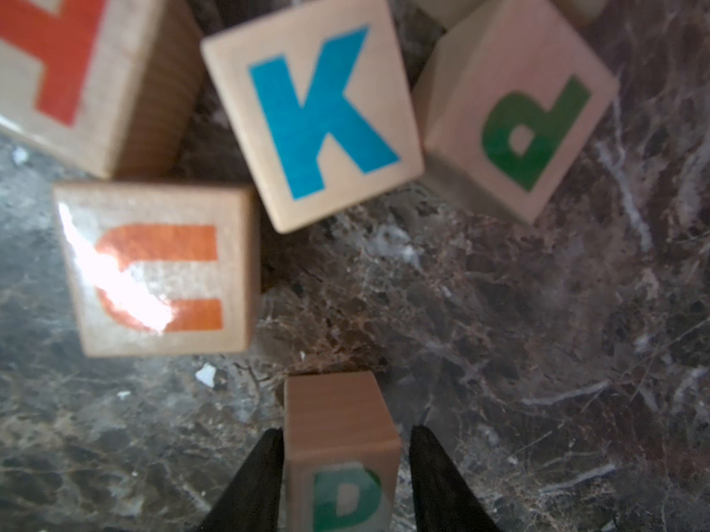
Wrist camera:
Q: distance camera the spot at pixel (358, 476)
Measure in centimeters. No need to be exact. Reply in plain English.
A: It's roughly 8 cm from the lens.
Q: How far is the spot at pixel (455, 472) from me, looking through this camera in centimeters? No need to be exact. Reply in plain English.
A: Close to 7 cm.
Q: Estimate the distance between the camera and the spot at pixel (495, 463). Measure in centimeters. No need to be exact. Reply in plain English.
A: Depth: 13 cm.
